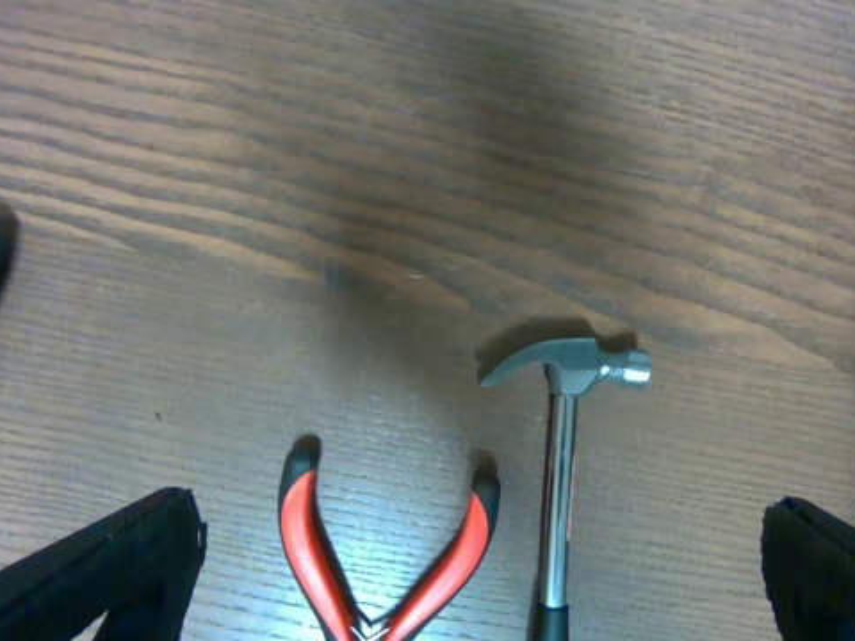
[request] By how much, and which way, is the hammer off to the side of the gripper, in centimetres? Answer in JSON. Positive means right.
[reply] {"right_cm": 3.9}
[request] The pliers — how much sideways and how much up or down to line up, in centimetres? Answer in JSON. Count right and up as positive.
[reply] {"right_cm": -6.0, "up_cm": -10.2}
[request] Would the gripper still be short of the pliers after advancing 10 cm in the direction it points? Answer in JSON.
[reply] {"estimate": false}
